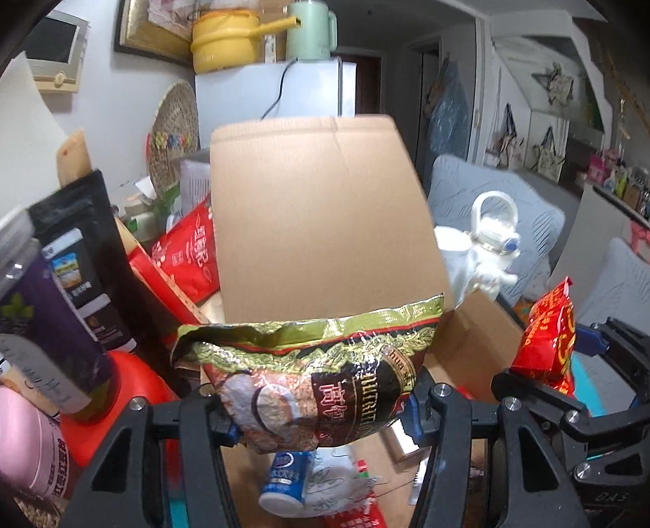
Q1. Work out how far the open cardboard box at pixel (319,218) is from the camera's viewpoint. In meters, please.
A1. 0.234 meters

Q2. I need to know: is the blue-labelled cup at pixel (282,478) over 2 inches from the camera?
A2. yes

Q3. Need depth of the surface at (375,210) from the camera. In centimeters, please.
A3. 25.0 centimeters

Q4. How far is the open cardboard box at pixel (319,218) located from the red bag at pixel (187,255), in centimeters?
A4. 19.1 centimeters

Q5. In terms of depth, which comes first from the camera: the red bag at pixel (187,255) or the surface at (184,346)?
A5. the surface at (184,346)

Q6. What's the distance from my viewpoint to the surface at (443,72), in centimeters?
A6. 148.9 centimeters

